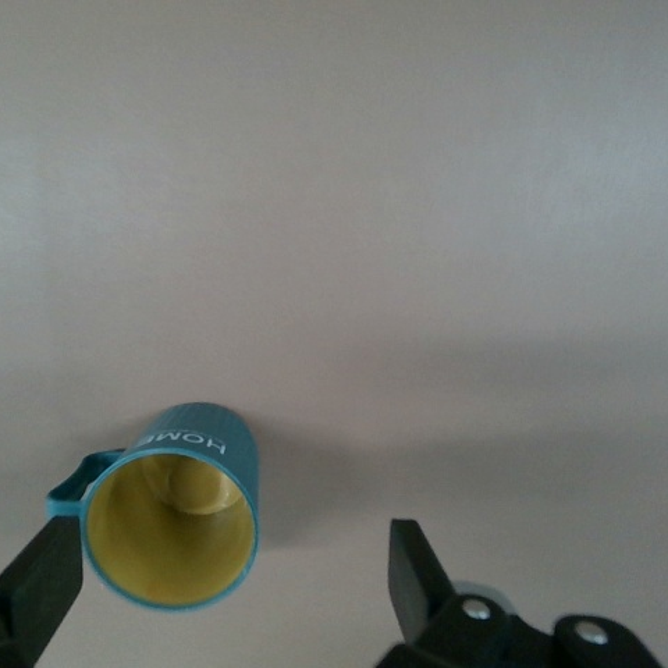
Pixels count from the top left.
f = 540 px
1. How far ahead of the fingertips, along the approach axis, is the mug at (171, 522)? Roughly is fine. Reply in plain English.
Roughly 16 cm ahead of the tips.
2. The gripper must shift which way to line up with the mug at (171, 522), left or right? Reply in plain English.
Left, I think.
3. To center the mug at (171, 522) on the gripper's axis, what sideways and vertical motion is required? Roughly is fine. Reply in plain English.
Go 5 cm to the left and 8 cm down.
